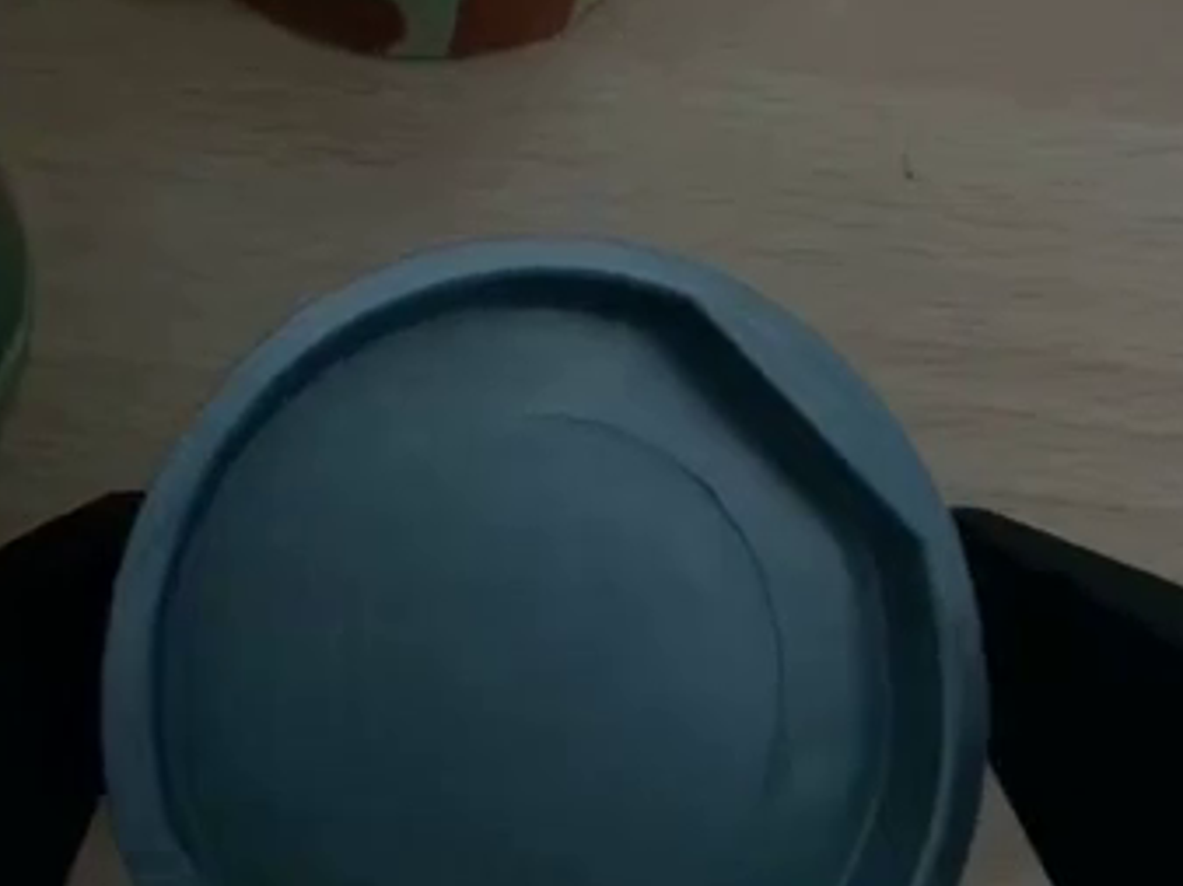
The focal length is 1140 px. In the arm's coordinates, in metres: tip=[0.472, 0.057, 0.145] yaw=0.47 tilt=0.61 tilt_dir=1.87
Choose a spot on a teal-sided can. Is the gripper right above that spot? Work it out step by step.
Teal-sided can: at (544, 639)
Where the gripper would land: (567, 568)
Offset right in the picture ≈ -0.006 m
Offset up in the picture ≈ -0.007 m
Picture right, in the arm's axes = (cos(yaw), sin(yaw)) = (cos(0.47), sin(0.47)) = (0.892, 0.453)
Picture up, in the arm's axes = (-sin(yaw), cos(yaw)) = (-0.453, 0.892)
Move = offset right × picture right + offset up × picture up = -0.006 × (0.892, 0.453) + (-0.007) × (-0.453, 0.892) = (-0.002, -0.009) m
Goal = tip + move = (0.472, 0.057) + (-0.002, -0.009) = (0.470, 0.048) m
Length of the move = √((-0.002)² + (-0.009)²) = 0.009 m
Lined up (within 0.02 m)? 0.009 < 0.02, so yes
